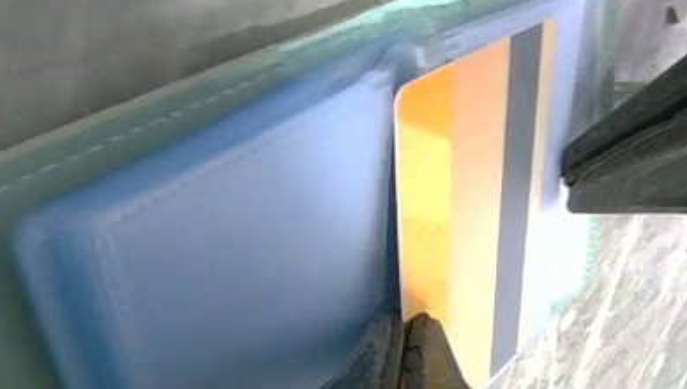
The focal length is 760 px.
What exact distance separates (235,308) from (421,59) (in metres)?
0.054

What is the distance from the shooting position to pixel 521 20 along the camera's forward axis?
6.05 inches

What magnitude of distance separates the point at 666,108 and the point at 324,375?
0.093m

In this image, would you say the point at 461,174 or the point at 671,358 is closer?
the point at 461,174

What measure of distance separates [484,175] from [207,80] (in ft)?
0.220

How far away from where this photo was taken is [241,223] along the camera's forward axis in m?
0.110

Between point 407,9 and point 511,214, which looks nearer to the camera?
point 407,9

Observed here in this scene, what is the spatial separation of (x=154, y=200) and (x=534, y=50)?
9.3 cm

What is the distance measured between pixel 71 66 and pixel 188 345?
1.56 inches

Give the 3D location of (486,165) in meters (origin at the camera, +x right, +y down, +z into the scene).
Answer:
(0.030, -0.006, 0.156)

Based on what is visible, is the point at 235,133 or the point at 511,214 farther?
the point at 511,214

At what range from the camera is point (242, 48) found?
0.385 feet

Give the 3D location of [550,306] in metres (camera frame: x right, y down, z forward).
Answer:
(0.056, 0.030, 0.200)

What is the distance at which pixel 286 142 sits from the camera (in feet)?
0.369

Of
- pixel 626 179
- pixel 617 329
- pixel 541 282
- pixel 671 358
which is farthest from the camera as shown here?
pixel 671 358

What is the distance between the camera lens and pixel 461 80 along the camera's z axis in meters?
0.142

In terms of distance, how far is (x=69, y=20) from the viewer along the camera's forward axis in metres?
0.099

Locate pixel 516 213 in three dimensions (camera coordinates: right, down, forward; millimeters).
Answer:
(40, 4, 171)

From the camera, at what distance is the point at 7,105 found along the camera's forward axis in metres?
0.097

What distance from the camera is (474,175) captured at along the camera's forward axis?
6.04 inches

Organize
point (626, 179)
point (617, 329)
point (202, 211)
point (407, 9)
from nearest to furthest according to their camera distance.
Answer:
point (202, 211) → point (407, 9) → point (626, 179) → point (617, 329)

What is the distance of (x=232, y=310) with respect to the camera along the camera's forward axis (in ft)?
0.372

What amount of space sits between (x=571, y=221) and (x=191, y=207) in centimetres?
12.2
